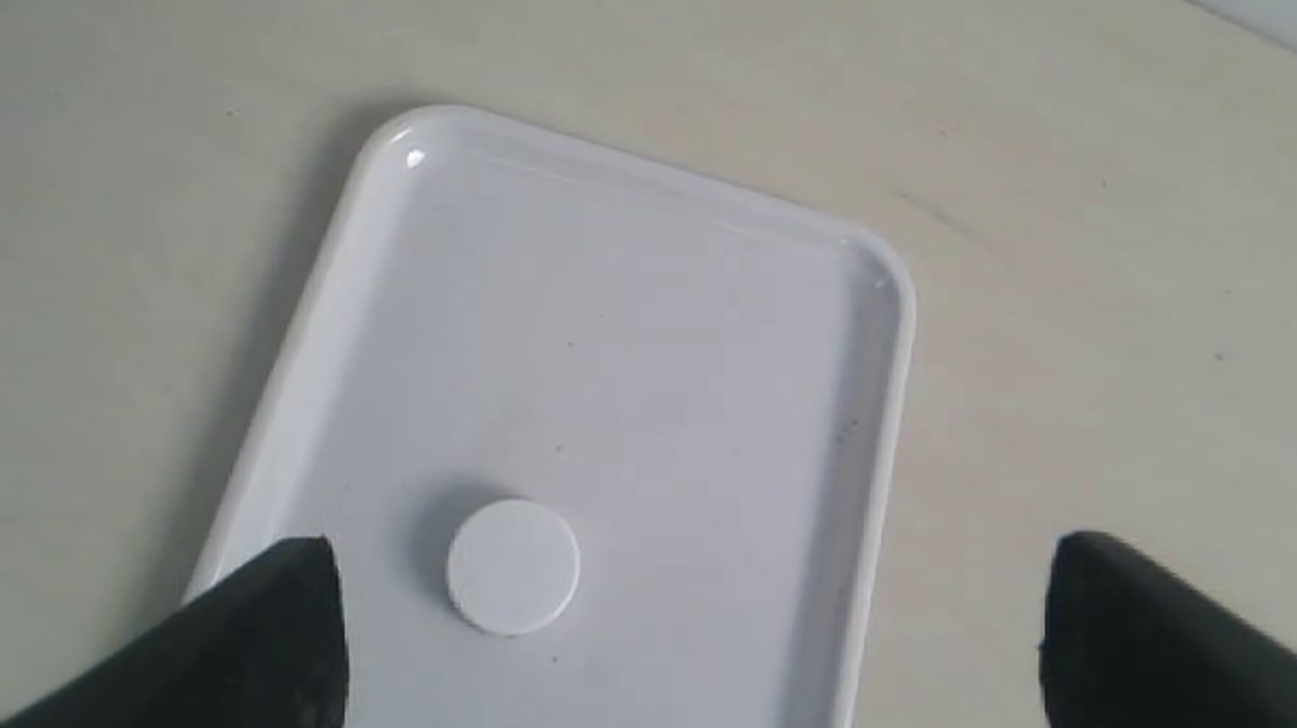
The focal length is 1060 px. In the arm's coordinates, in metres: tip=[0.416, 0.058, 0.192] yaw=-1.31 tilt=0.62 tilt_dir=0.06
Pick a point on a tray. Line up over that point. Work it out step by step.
Tray: at (649, 350)
Spot straight below the gripper: (579, 596)
Offset right in the image ≈ 0.021 m
Offset up in the image ≈ 0.078 m
Image right, in the arm's axes = (cos(yaw), sin(yaw)) = (cos(-1.31), sin(-1.31)) = (0.258, -0.966)
Image up, in the arm's axes = (-sin(yaw), cos(yaw)) = (0.966, 0.258)
Move = offset right × image right + offset up × image up = 0.021 × (0.258, -0.966) + 0.078 × (0.966, 0.258) = (0.081, 0.000) m
Target = tip + move = (0.416, 0.058) + (0.081, 0.000) = (0.497, 0.058) m
Distance to move = √(0.081² + 0.000²) = 0.081 m
Lined up before the move (within 0.02 m)? 0.081 ≥ 0.02, so no
